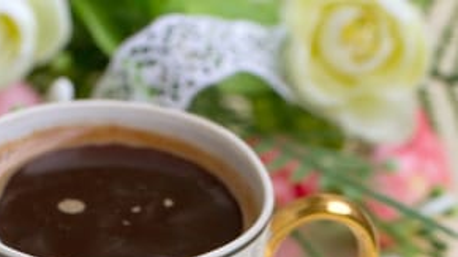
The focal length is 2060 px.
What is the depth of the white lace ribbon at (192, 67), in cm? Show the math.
Opposite edges: (92, 91), (294, 93)
Real span ≈ 5.3 cm
Span in the image = √((294 − 92)² + (93 − 91)²) = 202 px
Depth = focal length × real span ÷ span in the image = 2060 × 5.3 ÷ 202 = 54.0 cm
